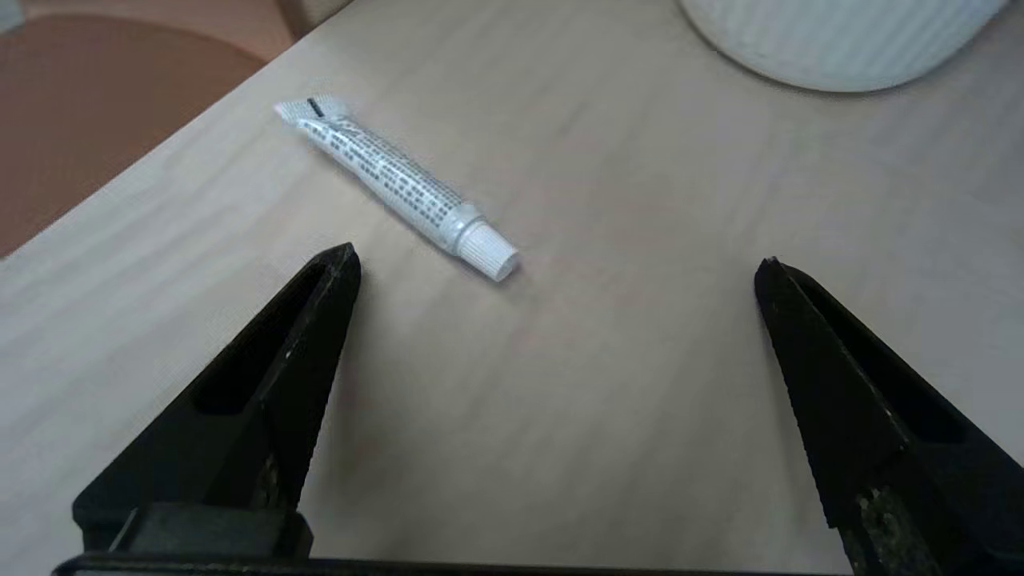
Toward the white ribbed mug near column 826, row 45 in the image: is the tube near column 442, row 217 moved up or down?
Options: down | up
up
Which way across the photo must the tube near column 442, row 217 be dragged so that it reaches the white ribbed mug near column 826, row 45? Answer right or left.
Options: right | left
right
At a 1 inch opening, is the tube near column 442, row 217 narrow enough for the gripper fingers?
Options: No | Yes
Yes
